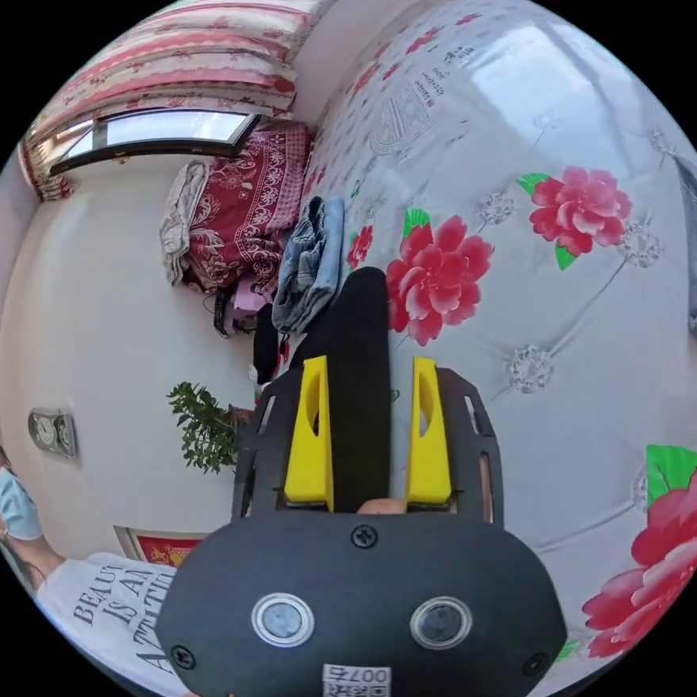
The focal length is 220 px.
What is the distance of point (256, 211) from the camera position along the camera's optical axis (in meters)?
0.897

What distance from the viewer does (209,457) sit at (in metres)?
0.740

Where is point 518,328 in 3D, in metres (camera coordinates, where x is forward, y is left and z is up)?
(0.130, -0.119, 0.016)

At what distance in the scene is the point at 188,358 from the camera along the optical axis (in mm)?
1097

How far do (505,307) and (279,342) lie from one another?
814 mm

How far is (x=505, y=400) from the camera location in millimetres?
133

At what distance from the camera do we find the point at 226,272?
0.888m

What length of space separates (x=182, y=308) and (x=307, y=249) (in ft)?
3.764

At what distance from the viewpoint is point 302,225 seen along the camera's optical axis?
45.8cm

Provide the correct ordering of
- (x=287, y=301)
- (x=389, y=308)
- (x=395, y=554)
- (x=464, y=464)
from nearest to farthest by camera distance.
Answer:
(x=395, y=554)
(x=464, y=464)
(x=389, y=308)
(x=287, y=301)

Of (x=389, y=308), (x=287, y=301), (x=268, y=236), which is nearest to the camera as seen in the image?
(x=389, y=308)

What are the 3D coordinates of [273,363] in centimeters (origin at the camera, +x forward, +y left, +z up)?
(86.4, 29.9, -5.7)

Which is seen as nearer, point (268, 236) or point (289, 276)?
point (289, 276)

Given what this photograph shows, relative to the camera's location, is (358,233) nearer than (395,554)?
No

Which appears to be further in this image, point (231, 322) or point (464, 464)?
point (231, 322)

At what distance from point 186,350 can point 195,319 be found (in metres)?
0.188

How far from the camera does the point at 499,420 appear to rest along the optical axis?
0.134 meters

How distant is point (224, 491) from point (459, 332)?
1.394 meters

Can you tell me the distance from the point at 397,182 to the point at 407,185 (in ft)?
0.108

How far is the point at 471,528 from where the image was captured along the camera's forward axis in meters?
0.039

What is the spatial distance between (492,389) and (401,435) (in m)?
0.116

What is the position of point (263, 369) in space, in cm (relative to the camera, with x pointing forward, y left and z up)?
(89.5, 35.6, -8.2)

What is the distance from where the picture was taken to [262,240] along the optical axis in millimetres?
873
